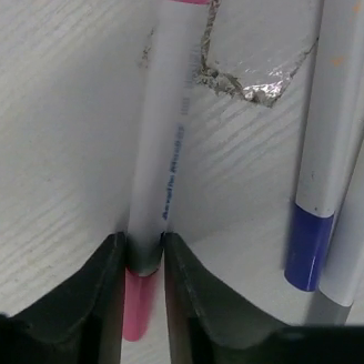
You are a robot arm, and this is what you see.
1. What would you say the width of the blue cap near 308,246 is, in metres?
Somewhere near 0.012 metres.
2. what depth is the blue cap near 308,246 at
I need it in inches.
5.7 inches or so.
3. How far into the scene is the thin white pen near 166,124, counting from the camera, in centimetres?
It's about 12.9 centimetres away.
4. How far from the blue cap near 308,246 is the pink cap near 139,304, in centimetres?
I get 6.1 centimetres.
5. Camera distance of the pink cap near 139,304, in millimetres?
The camera is 154 millimetres from the pink cap near 139,304.
